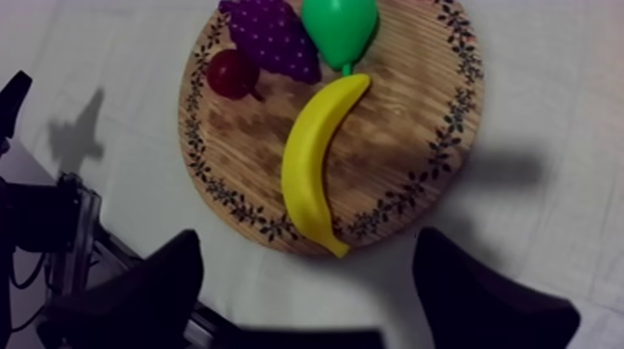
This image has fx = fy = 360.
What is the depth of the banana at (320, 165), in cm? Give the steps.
Actual size ~ 12.6 cm
Edge pixels: (311, 239), (331, 83)
Size in pixels = sqrt((331 - 311)**2 + (239 - 83)**2) = 157 px
Depth = focal length * actual size / size in pixels = 360 * 12.6 / 157 = 28.9 cm
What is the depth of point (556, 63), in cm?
25.0
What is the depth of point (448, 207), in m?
0.27
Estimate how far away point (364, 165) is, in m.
0.30
